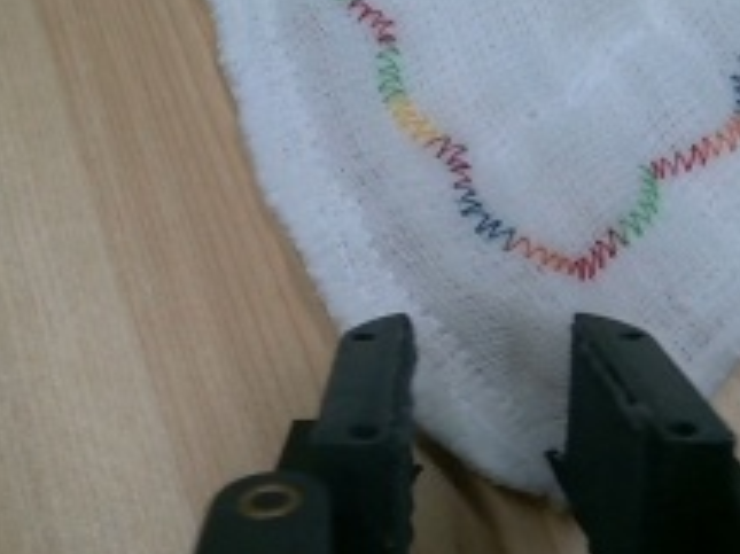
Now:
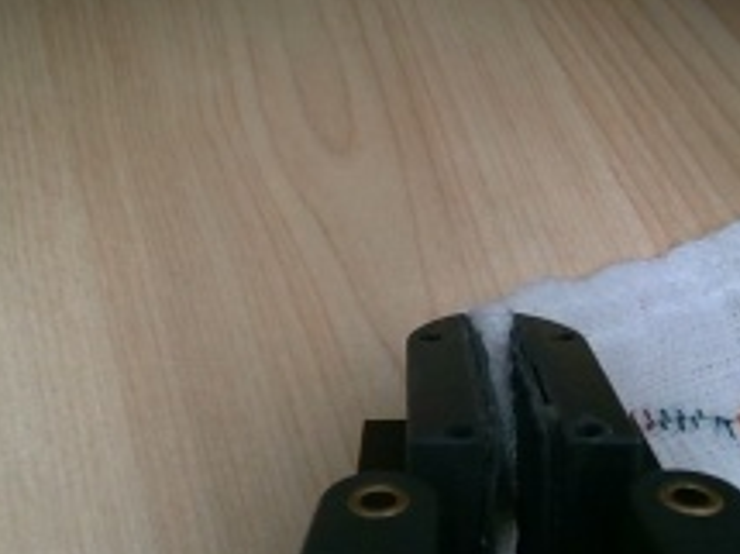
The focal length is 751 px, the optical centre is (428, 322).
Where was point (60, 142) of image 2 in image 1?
out of view
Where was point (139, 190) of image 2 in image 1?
out of view
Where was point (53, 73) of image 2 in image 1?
out of view
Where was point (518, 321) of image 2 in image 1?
on the gripper
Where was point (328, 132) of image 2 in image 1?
out of view
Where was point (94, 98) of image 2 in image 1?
out of view
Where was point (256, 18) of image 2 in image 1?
out of view
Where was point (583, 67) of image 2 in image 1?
out of view
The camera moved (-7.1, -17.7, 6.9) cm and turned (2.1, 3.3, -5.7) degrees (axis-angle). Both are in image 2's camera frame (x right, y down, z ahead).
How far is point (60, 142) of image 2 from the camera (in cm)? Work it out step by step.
In image 1: out of view, so can't triangulate
Estimated depth ≈ 12.2 cm
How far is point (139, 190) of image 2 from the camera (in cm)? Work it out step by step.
In image 1: out of view, so can't triangulate
Estimated depth ≈ 12.1 cm
